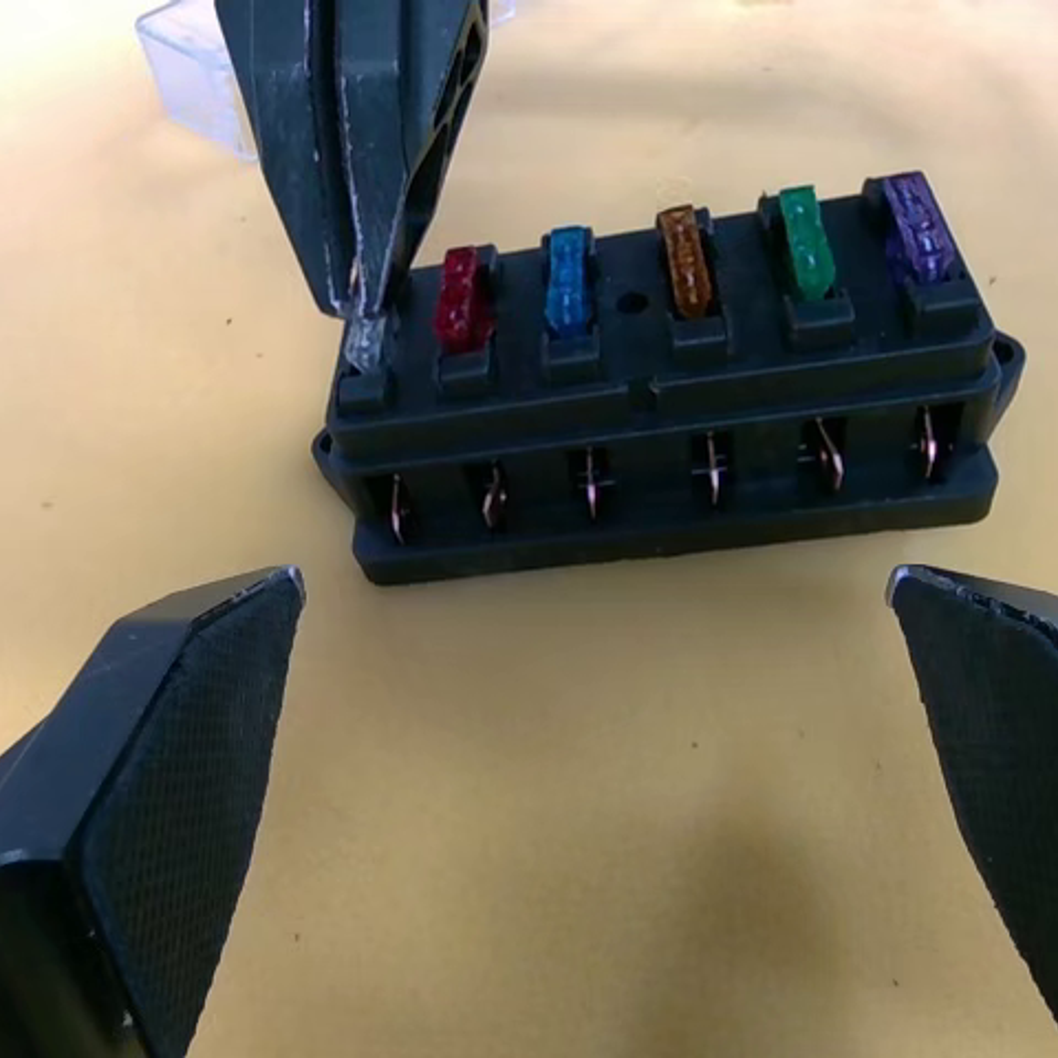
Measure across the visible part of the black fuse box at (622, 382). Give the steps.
Real size ≈ 10.7 cm
Opposite edges: (327, 415), (1015, 340)
Size in the image = sqrt((1015 - 327)^2 + (415 - 340)^2) = 692 px
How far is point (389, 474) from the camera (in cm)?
12.8
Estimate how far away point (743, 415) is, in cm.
12.2
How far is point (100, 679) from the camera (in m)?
0.07
